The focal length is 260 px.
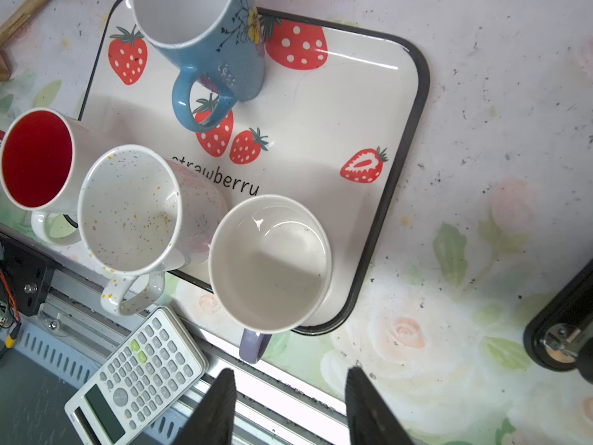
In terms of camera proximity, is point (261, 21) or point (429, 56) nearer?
point (429, 56)

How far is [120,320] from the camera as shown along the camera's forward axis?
0.300 meters

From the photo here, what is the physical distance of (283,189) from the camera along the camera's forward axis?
26.7 cm

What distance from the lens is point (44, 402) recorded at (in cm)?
30.9

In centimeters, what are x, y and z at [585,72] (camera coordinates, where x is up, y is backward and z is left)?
(11.6, -23.0, -23.9)

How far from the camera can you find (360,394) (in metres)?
0.077

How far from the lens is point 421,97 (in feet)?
0.773

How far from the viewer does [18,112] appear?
344 millimetres

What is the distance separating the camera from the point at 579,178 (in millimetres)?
225

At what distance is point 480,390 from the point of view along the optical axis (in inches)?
8.91

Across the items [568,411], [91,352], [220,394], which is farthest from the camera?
[91,352]

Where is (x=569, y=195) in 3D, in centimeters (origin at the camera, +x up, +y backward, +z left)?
(2.1, -22.5, -22.6)

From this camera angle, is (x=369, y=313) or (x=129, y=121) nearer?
(x=369, y=313)

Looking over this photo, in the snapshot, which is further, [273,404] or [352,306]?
[273,404]

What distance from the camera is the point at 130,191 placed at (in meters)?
0.232

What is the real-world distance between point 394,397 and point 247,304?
16.2cm

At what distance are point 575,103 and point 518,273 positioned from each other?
0.140 meters

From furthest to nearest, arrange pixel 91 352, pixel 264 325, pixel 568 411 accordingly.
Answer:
pixel 91 352 > pixel 568 411 > pixel 264 325

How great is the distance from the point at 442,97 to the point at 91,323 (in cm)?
44.4

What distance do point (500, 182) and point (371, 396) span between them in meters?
0.236

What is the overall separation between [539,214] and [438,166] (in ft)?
0.288

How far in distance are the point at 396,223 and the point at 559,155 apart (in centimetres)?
14.0

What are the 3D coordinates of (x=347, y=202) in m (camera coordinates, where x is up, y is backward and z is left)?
(0.017, -0.254, -0.048)
